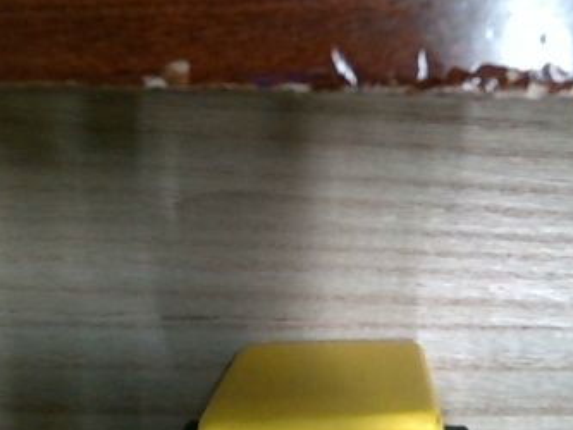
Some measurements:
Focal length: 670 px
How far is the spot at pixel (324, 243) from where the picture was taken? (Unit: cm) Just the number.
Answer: 17.4
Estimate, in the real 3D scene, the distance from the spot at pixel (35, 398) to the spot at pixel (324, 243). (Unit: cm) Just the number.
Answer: 8.6
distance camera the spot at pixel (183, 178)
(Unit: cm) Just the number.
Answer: 17.5
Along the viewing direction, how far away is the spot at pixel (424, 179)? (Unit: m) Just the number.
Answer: 0.170
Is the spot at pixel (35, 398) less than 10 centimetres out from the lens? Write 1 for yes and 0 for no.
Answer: 0
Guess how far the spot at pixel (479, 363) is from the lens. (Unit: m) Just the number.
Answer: 0.175
